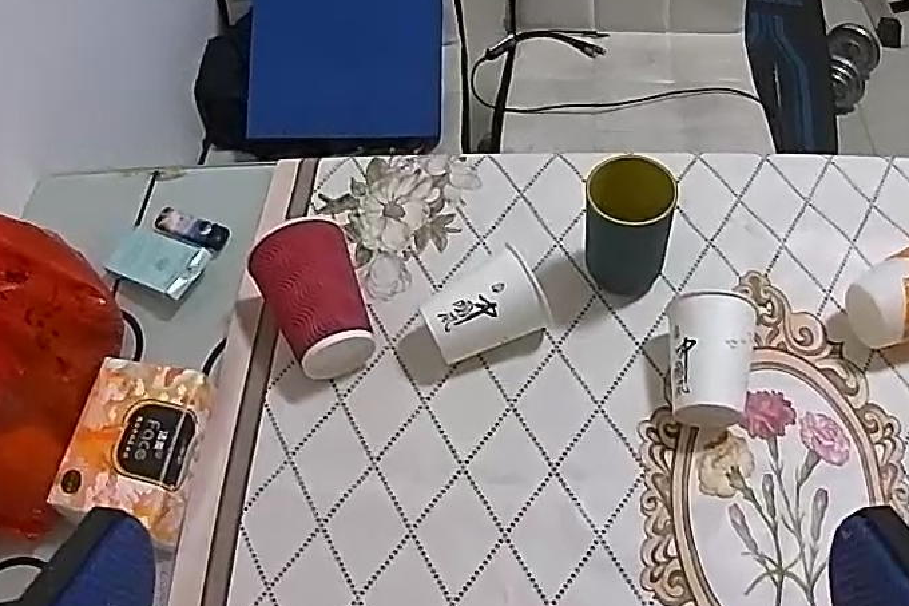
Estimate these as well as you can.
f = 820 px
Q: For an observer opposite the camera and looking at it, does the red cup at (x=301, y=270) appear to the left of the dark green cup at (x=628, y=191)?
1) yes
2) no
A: 2) no
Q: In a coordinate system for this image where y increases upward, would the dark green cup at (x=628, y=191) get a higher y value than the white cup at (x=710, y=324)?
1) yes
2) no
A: 1) yes
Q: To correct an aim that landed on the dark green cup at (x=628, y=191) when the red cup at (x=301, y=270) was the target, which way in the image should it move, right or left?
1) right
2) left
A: 2) left
